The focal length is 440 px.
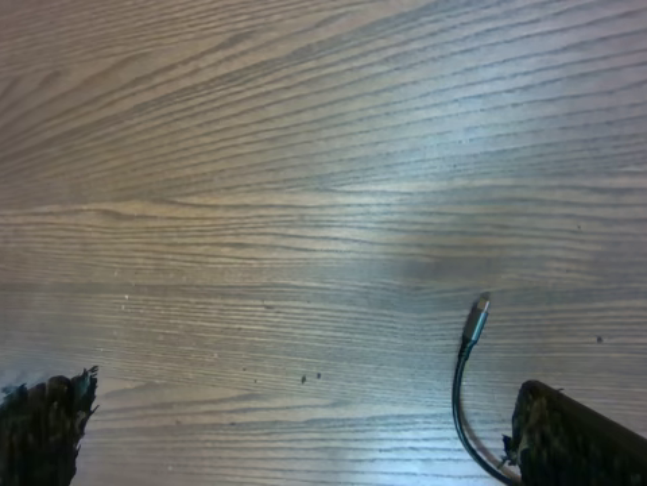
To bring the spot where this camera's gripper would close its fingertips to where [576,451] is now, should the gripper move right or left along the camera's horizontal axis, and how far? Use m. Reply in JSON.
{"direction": "right", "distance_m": 0.048}

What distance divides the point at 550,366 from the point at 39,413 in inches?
11.85

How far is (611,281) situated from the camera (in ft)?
0.91

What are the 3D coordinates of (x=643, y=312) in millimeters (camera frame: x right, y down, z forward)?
(197, 43, 276)

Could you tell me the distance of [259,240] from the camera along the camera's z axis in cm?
34.0

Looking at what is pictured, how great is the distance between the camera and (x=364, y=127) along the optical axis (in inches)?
12.09

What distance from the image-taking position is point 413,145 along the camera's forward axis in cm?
30.0

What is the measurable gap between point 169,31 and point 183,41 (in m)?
0.02

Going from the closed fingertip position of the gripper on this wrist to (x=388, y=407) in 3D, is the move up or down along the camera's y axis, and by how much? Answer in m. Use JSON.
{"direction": "down", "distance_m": 0.088}

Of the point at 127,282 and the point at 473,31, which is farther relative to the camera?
the point at 127,282

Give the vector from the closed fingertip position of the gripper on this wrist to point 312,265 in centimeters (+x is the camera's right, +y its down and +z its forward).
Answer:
(-0.4, -1.8, 23.6)

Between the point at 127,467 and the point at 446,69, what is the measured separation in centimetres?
44.1

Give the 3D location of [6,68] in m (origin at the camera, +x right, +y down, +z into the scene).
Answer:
(-0.295, -0.162, 0.388)

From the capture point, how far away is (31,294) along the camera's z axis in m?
0.41

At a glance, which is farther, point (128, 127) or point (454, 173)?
point (128, 127)

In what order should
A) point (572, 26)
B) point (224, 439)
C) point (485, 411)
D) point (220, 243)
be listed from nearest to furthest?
point (572, 26), point (485, 411), point (220, 243), point (224, 439)

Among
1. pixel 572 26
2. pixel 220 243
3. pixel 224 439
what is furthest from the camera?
pixel 224 439

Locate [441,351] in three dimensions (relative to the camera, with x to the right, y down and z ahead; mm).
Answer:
(83, 77, 313)

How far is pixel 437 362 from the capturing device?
31.5cm

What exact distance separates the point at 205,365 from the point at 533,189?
28.4 cm

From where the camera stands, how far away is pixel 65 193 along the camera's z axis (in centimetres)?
38.6

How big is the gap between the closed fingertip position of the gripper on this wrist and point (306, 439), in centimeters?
28.5

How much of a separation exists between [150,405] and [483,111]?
365mm

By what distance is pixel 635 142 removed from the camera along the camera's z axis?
0.871 ft

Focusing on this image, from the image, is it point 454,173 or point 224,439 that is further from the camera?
point 224,439

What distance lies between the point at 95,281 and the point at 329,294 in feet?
0.73

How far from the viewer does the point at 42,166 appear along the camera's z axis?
0.39 metres
